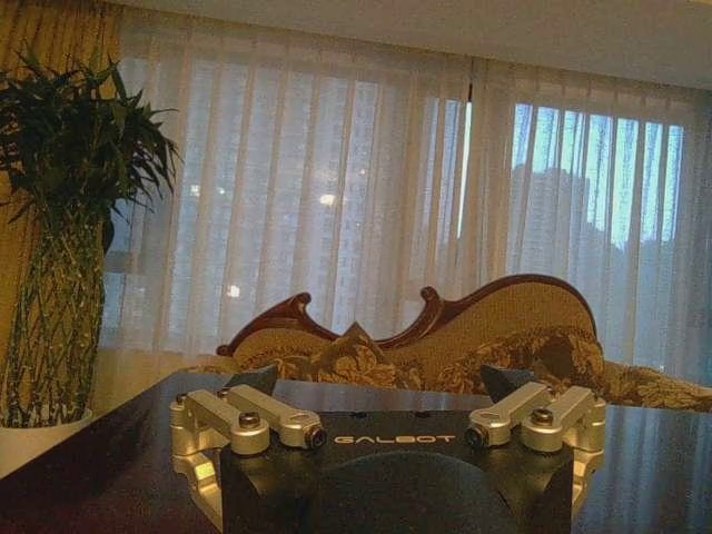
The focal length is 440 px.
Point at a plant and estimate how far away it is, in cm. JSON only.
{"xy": [85, 149], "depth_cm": 159.6}
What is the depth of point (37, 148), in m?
1.54
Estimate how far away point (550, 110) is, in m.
2.65
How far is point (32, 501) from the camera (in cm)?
30.2
